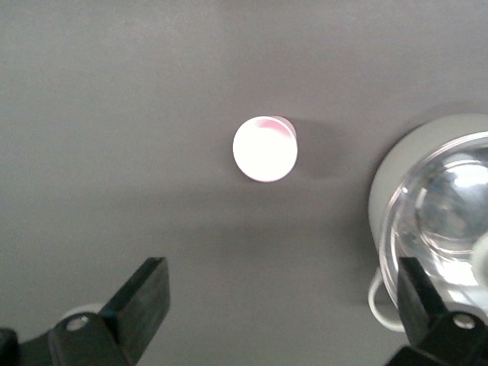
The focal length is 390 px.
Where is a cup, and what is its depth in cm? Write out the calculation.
Pixel: (265, 148)
Endpoints: (232, 149), (297, 149)
Apparent size = 297 - 232 = 65 px
Physical size: about 7.8 cm
Distance from the camera = focal length * physical size / apparent size = 390 * 7.8 / 65 = 46.8 cm
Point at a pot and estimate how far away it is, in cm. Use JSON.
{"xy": [399, 183], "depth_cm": 40.8}
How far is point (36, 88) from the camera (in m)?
0.559
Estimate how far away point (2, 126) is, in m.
0.572
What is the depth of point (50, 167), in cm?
57.6
